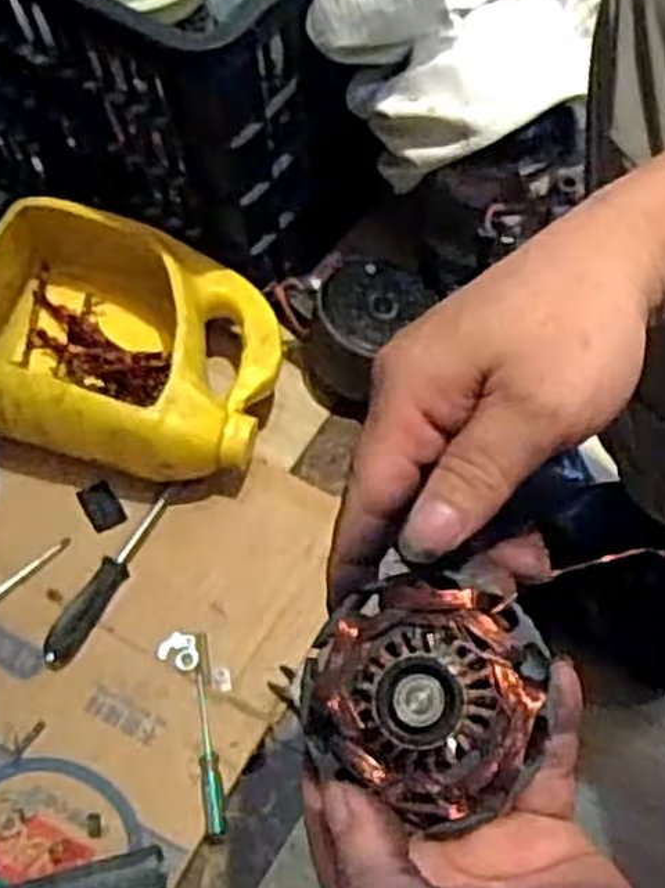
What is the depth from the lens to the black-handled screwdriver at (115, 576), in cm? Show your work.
Edge pixels: (168, 487), (49, 668)
True size across the view ~ 15.6 cm
Size in pixels = sqrt((168 - 49)**2 + (668 - 487)**2) = 217 px
Focal length ~ 970 px
Depth = focal length * true size / size in pixels = 970 * 15.6 / 217 = 69.7 cm
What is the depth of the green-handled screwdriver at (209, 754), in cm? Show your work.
Edge pixels: (202, 663), (217, 843)
True size across the view ~ 12.2 cm
Size in pixels = sqrt((217 - 202)**2 + (843 - 663)**2) = 181 px
Depth = focal length * true size / size in pixels = 970 * 12.2 / 181 = 65.4 cm
